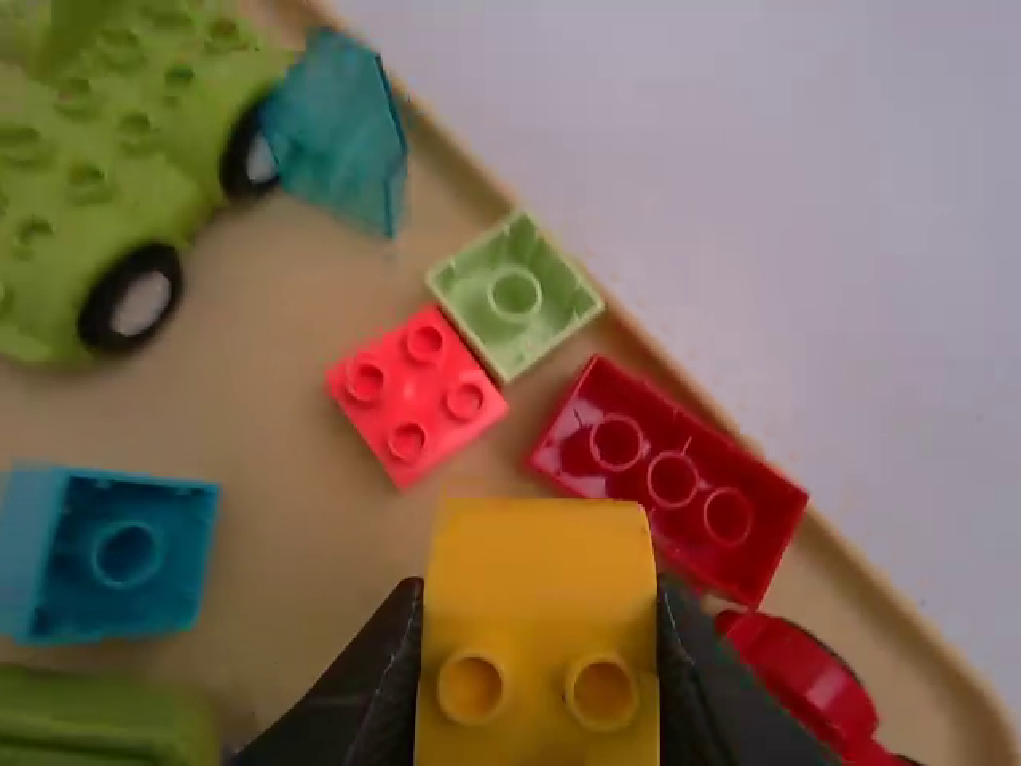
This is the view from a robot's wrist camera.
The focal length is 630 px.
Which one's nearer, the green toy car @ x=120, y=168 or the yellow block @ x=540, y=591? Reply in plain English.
Comparing how far the green toy car @ x=120, y=168 and the yellow block @ x=540, y=591 are from the camera, the nearer is the yellow block.
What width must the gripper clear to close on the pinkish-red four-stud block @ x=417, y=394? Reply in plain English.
The pinkish-red four-stud block @ x=417, y=394 is roughly 3.2 cm across.
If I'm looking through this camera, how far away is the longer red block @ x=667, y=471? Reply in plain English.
The z-distance from the camera to the longer red block @ x=667, y=471 is 15.4 cm.
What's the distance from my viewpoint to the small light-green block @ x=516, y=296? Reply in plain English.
Relative to the camera, the small light-green block @ x=516, y=296 sits at a depth of 15.8 cm.
